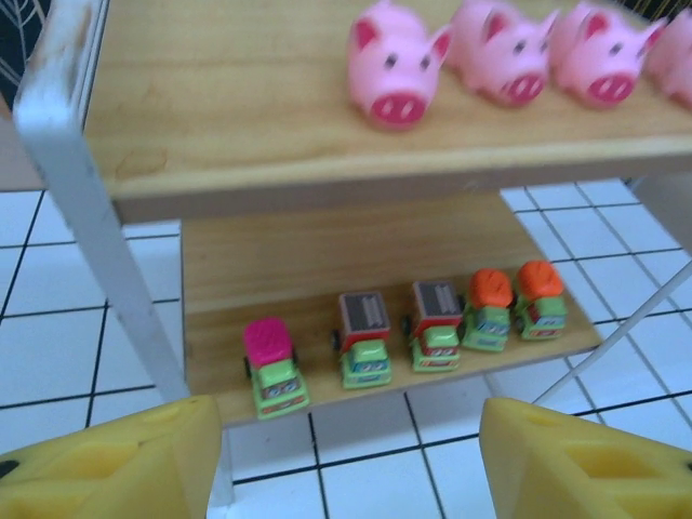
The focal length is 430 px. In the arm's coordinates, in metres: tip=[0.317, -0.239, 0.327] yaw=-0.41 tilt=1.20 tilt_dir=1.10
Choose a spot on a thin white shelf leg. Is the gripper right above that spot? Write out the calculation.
Thin white shelf leg: at (686, 270)
Going straight down, the gripper lands: below the image
Gap right in the image ≈ 0.202 m
Gap up in the image ≈ 0.120 m
Image right, in the arm's axes = (cos(yaw), sin(yaw)) = (cos(-0.41), sin(-0.41)) = (0.917, -0.399)
Image up, in the arm's axes = (-sin(yaw), cos(yaw)) = (0.399, 0.917)
Move = gap right · image right + gap up · image up = 0.202 · (0.917, -0.399) + 0.120 · (0.399, 0.917) = (0.233, 0.029) m
Goal = tip + move = (0.317, -0.239) + (0.233, 0.029) = (0.550, -0.210) m
Length of the move = √(0.233² + 0.029²) = 0.235 m
Lined up (within 0.02 m)? 0.235 ≥ 0.02, so no
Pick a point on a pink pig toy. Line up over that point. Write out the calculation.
Pink pig toy: at (395, 62)
Going straight down, the gripper lands: below the image
Gap right in the image ≈ 0.008 m
Gap up in the image ≈ 0.095 m
Image right, in the arm's axes = (cos(yaw), sin(yaw)) = (cos(-0.41), sin(-0.41)) = (0.917, -0.399)
Image up, in the arm's axes = (-sin(yaw), cos(yaw)) = (0.399, 0.917)
Move = gap right · image right + gap up · image up = 0.008 · (0.917, -0.399) + 0.095 · (0.399, 0.917) = (0.045, 0.084) m
Goal = tip + move = (0.317, -0.239) + (0.045, 0.084) = (0.362, -0.155) m
Length of the move = √(0.045² + 0.084²) = 0.095 m
Lined up already (within 0.02 m)? 0.095 ≥ 0.02, so no
